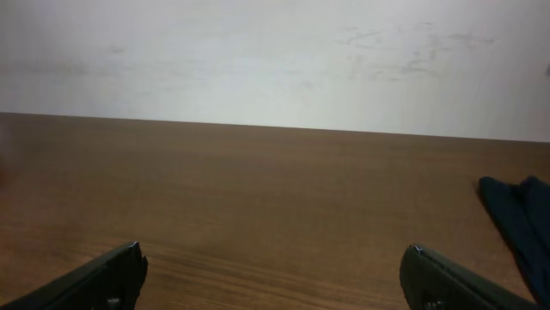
* **required lateral move for the navy garment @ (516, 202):** right
